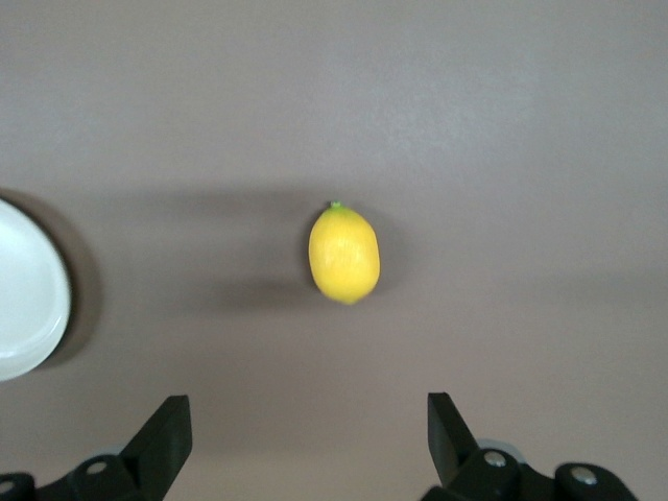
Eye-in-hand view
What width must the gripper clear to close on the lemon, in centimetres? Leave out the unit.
6.2

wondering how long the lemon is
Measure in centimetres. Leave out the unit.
8.8

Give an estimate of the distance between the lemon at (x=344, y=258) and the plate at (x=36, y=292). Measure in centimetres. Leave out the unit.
32.4

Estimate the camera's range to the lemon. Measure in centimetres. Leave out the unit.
35.1

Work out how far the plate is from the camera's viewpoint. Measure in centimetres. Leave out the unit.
41.1

